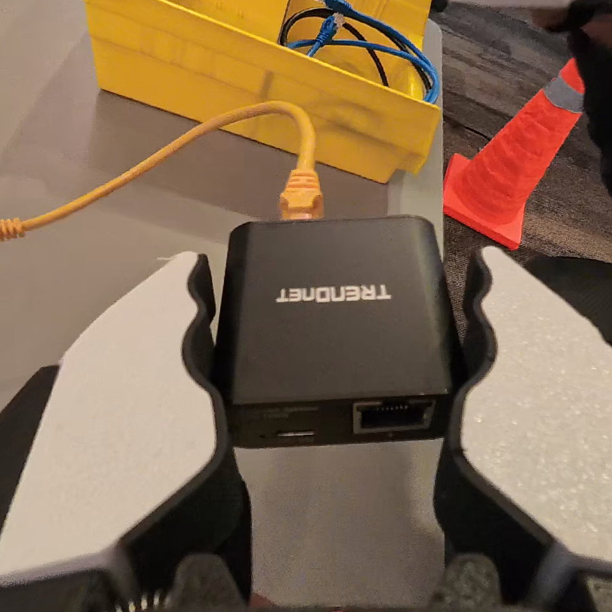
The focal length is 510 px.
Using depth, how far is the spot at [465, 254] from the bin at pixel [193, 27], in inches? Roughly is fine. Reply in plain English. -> The bin at pixel [193, 27] lies at a distance from the spot at [465, 254] of about 51 inches.
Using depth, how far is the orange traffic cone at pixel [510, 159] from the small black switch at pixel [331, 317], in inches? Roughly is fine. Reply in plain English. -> The small black switch at pixel [331, 317] lies at a distance from the orange traffic cone at pixel [510, 159] of about 60 inches.
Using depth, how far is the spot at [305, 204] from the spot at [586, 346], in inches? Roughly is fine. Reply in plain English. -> The spot at [586, 346] lies at a distance from the spot at [305, 204] of about 3 inches.
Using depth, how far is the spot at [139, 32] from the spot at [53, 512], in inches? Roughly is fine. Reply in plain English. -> The spot at [53, 512] lies at a distance from the spot at [139, 32] of about 16 inches.
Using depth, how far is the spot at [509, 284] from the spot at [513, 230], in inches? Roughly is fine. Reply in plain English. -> The spot at [513, 230] lies at a distance from the spot at [509, 284] of about 64 inches.
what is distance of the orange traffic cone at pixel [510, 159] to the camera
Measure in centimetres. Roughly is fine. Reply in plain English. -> From the viewpoint of this photo, the orange traffic cone at pixel [510, 159] is 144 centimetres away.
